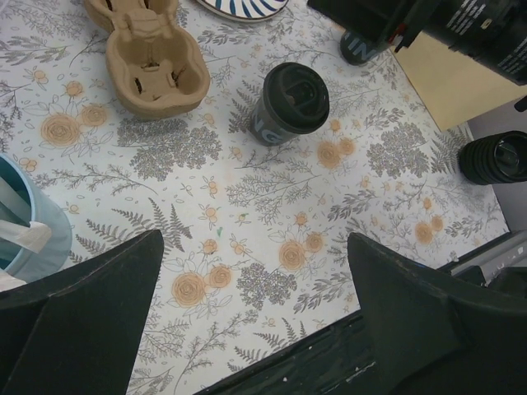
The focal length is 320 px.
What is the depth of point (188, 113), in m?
0.435
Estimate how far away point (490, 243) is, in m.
0.620
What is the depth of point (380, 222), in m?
0.522
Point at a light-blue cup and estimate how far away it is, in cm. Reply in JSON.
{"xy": [30, 267], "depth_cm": 24.2}
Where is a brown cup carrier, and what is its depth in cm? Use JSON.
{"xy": [156, 66], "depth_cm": 40.8}
